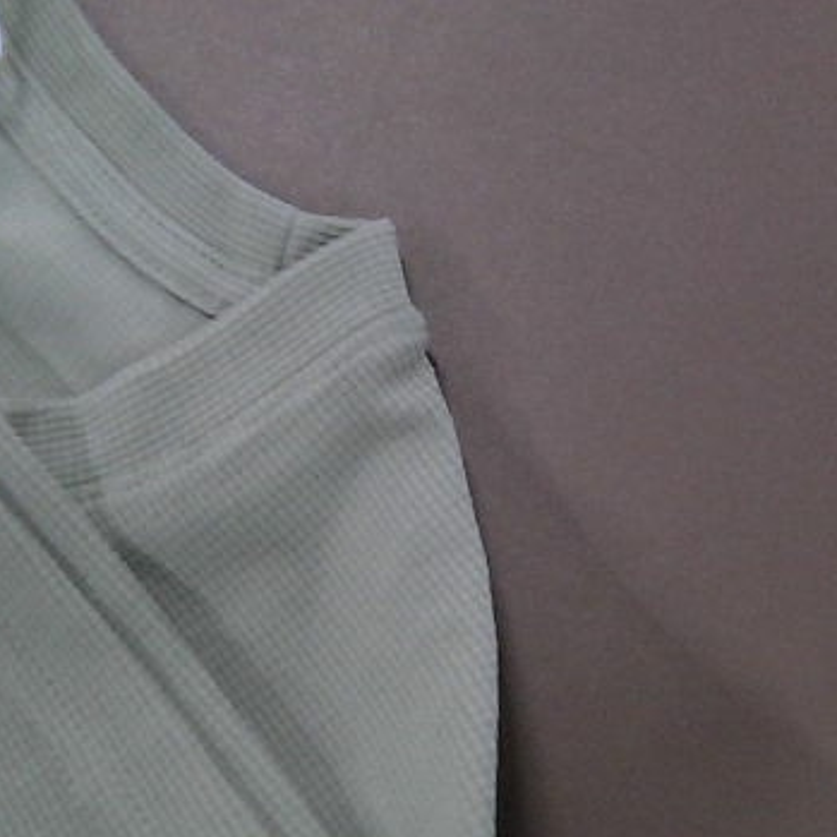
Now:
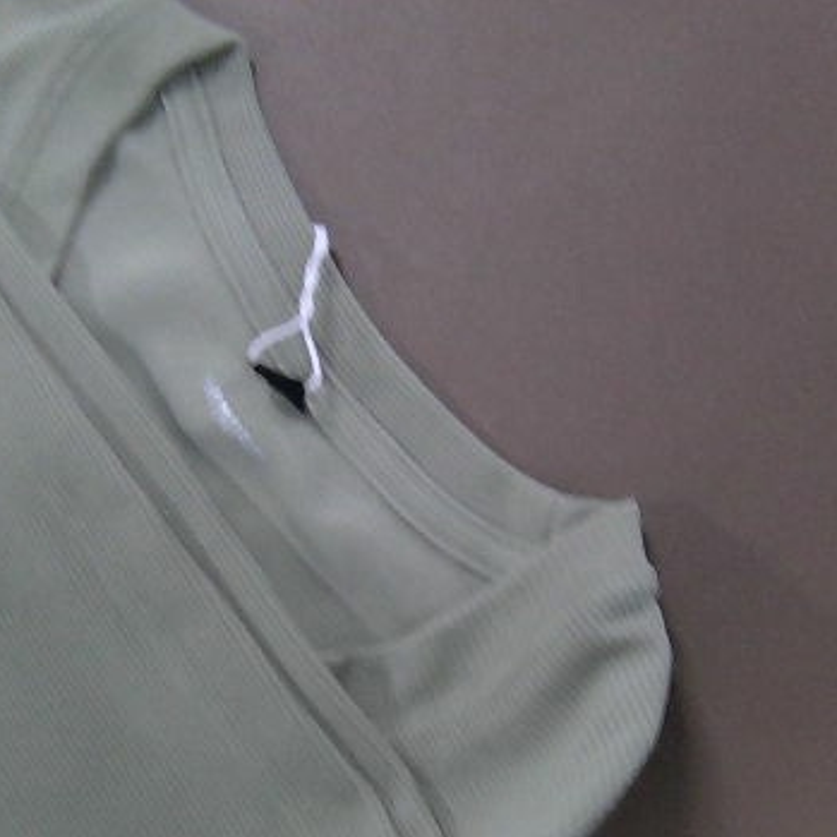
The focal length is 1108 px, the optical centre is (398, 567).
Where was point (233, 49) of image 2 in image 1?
out of view
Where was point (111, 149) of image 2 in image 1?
out of view
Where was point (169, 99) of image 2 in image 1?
out of view
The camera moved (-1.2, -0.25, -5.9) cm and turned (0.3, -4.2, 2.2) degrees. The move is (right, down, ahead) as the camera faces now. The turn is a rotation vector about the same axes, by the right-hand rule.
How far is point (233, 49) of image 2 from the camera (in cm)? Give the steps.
Match in image 1: out of view, so can't triangulate
Depth by eye ~ 28.8 cm
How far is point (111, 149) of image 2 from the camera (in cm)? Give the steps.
Match in image 1: out of view, so can't triangulate
Depth by eye ~ 29.3 cm
